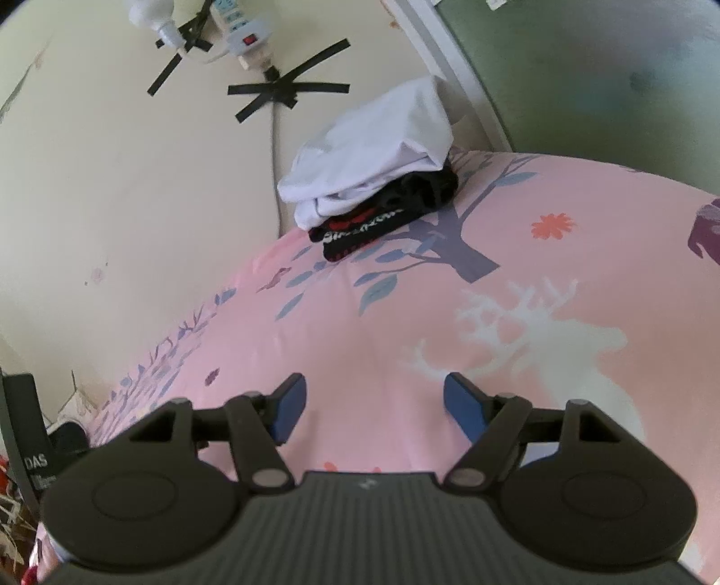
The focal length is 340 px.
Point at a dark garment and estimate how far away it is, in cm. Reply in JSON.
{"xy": [413, 195], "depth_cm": 31.3}
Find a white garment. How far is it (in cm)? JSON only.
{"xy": [401, 132], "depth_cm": 27.5}
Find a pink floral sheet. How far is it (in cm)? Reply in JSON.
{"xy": [563, 279], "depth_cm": 16.7}
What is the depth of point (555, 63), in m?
0.282
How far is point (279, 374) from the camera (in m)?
0.255
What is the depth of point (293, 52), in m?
0.448
